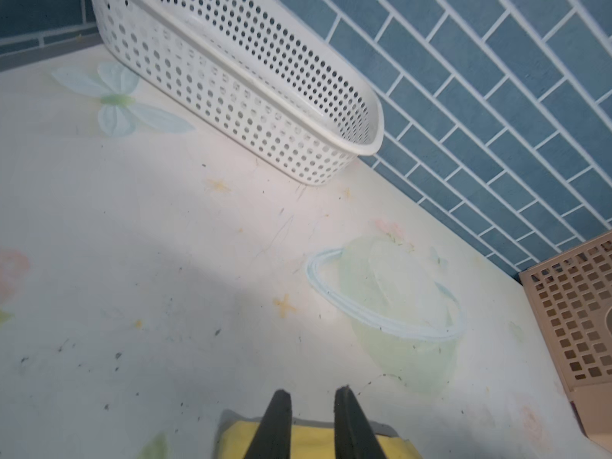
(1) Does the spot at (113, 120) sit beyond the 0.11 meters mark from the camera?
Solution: Yes.
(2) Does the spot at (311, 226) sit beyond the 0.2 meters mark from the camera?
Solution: Yes.
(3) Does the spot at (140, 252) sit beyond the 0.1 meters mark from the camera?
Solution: Yes.
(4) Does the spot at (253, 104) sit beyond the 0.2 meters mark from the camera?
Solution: Yes.
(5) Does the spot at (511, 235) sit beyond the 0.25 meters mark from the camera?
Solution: Yes.
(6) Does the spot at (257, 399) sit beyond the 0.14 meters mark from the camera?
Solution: Yes.
